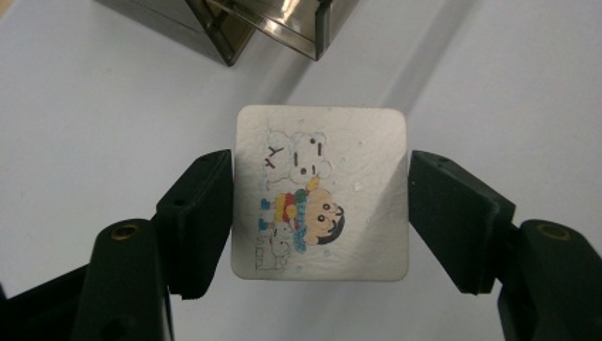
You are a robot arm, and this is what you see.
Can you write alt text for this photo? Black gripper fingers on either side of a pale square item printed with cartoon characters, with clear brownish plastic containers behind it.
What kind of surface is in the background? It is a plain, pale surface with soft shadows across it.
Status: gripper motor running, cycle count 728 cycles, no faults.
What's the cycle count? The cycle count is 728 cycles.
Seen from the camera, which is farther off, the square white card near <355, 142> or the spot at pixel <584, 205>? the spot at pixel <584, 205>
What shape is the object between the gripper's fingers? It is a square with rounded corners.
